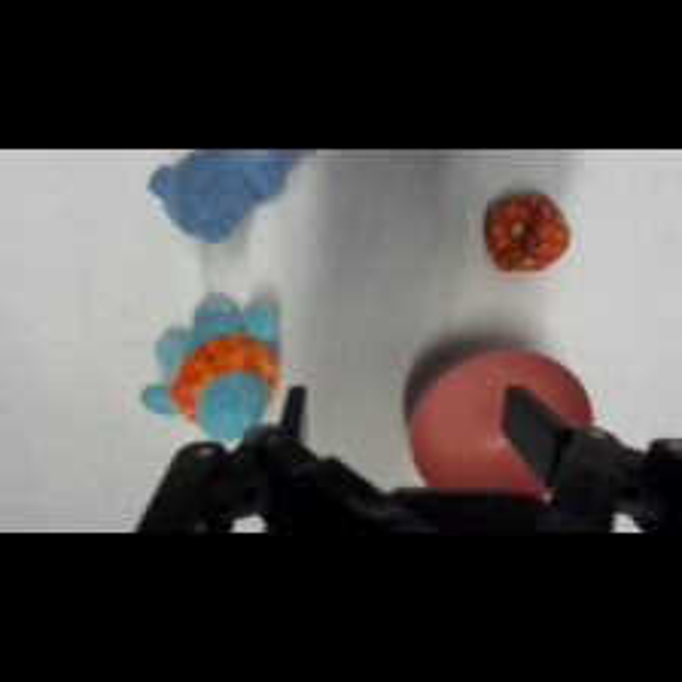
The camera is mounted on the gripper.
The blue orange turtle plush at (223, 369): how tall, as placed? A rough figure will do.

95 millimeters.

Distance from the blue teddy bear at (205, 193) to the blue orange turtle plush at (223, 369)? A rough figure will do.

150 millimeters.

